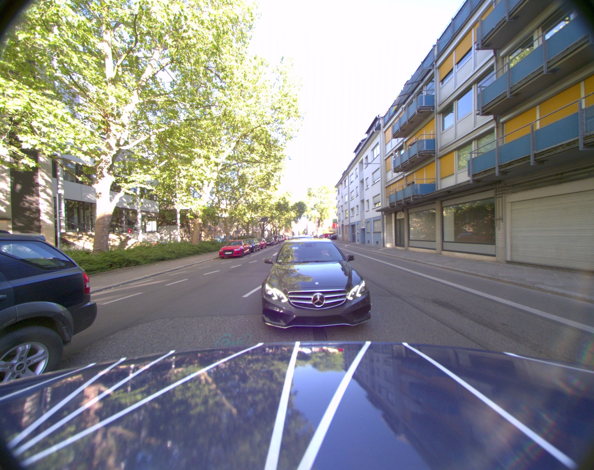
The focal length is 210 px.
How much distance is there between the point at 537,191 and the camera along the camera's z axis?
7.65 meters

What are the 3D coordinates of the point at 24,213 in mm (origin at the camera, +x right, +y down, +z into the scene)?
(-16618, -1454, 12658)

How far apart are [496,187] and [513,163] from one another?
229 cm

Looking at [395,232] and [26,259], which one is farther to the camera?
[395,232]

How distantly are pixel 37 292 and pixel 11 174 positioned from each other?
57.5 feet

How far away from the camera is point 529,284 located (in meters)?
6.25

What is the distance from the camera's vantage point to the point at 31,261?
2.36 m

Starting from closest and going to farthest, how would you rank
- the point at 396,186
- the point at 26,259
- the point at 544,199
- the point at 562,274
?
1. the point at 26,259
2. the point at 562,274
3. the point at 544,199
4. the point at 396,186

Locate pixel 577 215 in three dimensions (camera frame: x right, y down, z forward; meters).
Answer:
(8.83, -0.69, 6.59)

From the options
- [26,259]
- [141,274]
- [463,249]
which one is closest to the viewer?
[26,259]

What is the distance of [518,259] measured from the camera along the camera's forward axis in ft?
27.6

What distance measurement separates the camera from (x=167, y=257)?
1410 cm

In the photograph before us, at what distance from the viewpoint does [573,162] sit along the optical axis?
6.27m

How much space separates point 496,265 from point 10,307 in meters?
13.7

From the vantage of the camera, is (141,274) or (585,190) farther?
(141,274)

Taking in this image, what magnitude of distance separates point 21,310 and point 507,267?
44.2 ft

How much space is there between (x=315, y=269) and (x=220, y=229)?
209 ft

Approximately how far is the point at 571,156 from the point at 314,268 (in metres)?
7.65

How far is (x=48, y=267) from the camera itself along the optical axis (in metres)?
2.49

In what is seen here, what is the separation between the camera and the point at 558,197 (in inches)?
278

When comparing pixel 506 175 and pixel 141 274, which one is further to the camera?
pixel 141 274

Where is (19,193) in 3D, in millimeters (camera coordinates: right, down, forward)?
(-16731, -2609, 12536)

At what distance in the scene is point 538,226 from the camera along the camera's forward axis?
7.69 metres
